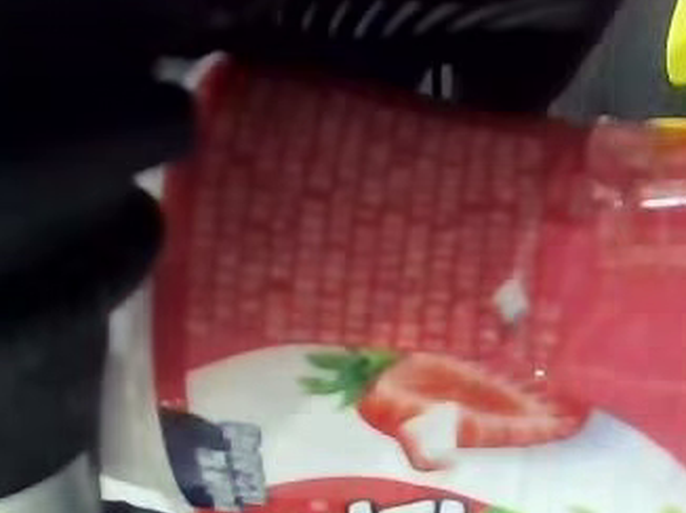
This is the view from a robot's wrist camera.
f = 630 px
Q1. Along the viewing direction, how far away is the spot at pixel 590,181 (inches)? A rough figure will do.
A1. 3 inches

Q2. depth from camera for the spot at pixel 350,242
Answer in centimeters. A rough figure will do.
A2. 7 centimeters

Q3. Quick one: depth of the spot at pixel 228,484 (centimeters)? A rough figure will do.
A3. 8 centimeters

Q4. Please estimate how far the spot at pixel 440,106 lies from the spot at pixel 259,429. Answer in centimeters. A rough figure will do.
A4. 4 centimeters

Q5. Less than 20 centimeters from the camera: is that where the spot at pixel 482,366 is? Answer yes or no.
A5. yes

